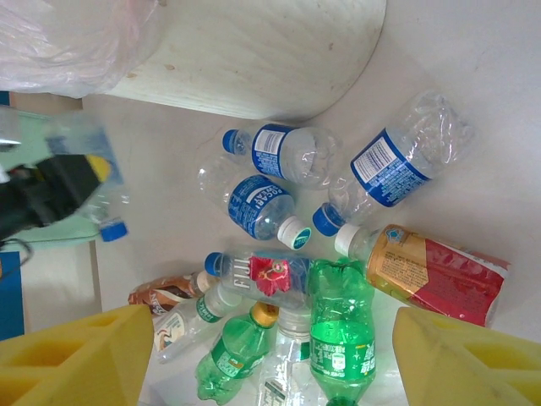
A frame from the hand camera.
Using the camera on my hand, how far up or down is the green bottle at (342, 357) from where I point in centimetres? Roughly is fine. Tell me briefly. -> That's 18 cm down, gripper frame.
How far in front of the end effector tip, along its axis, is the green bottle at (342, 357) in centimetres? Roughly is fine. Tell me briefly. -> Approx. 13 cm.
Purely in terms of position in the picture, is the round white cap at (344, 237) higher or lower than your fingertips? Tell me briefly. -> The round white cap at (344, 237) is higher in the picture.
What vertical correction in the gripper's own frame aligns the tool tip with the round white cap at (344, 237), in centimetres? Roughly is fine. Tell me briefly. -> Move 9 cm down.
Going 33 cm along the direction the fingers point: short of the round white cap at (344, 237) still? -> No.
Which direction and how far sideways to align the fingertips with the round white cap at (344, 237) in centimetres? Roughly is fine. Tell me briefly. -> Looks like 7 cm to the right.
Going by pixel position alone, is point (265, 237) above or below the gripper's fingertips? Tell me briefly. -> In the photo, point (265, 237) is above the gripper's fingertips.
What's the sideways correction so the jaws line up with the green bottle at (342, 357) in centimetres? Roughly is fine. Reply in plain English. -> Roughly 6 cm to the right for the green bottle at (342, 357).
